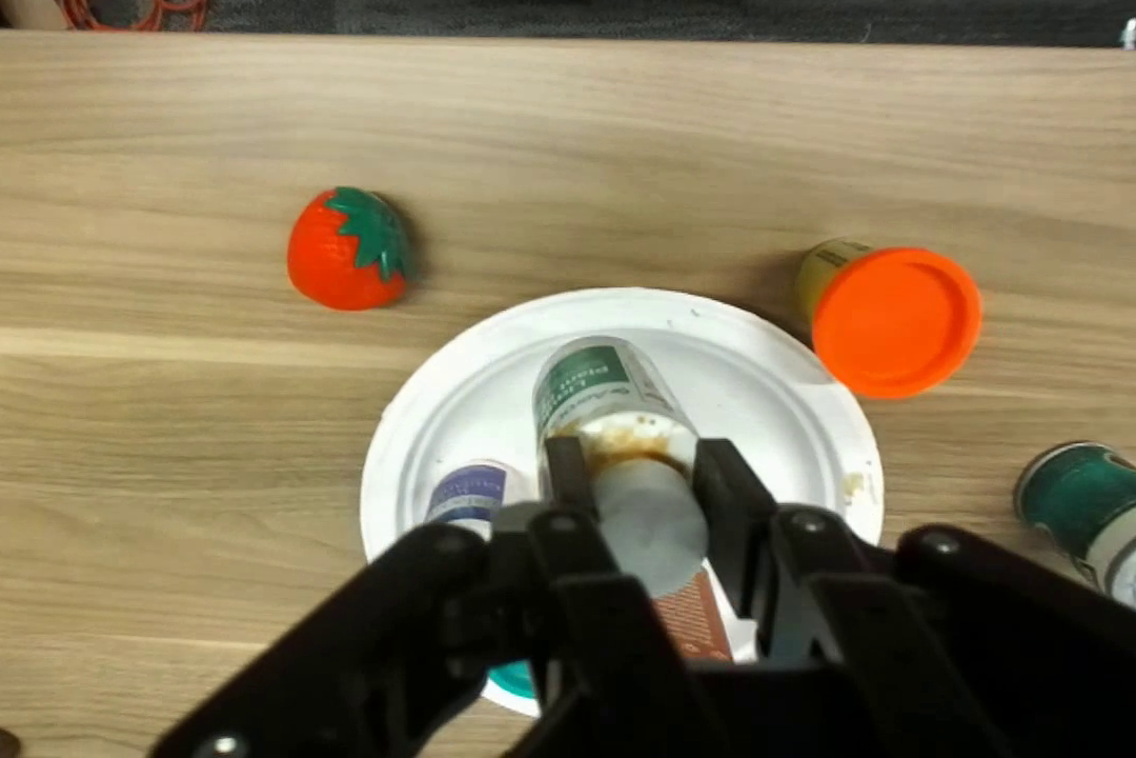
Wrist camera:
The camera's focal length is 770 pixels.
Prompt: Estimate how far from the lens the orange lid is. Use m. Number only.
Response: 0.256

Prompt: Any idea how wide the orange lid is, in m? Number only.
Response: 0.054

